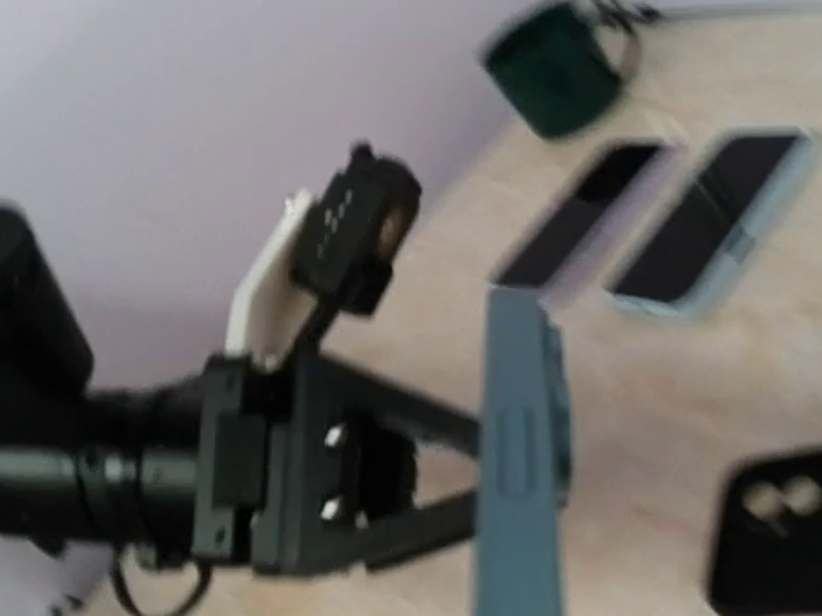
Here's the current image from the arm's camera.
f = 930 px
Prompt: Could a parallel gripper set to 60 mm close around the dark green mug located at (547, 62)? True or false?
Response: false

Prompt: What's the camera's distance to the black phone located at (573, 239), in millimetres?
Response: 612 mm

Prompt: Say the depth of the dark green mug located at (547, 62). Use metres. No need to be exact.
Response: 0.69 m

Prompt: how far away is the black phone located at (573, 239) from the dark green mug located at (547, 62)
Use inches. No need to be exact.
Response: 7 in

